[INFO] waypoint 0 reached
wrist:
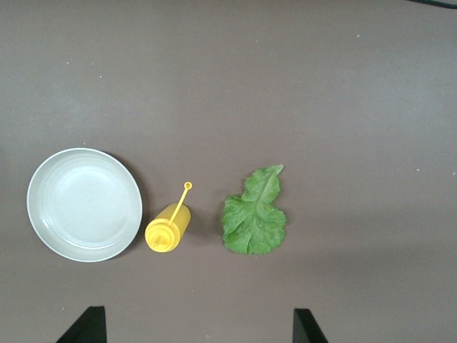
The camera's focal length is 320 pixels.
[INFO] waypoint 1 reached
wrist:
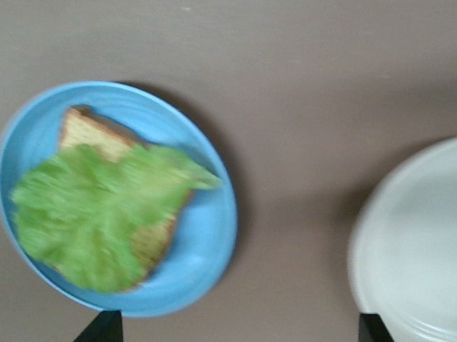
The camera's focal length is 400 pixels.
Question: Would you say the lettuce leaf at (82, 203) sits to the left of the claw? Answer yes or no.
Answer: yes

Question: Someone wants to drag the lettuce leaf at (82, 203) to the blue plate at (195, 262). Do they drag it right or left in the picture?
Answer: right

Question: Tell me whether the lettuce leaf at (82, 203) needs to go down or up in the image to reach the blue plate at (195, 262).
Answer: down

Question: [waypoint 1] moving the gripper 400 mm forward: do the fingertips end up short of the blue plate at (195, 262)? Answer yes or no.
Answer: no

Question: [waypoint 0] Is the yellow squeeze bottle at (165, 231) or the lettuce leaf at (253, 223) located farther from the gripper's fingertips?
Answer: the lettuce leaf

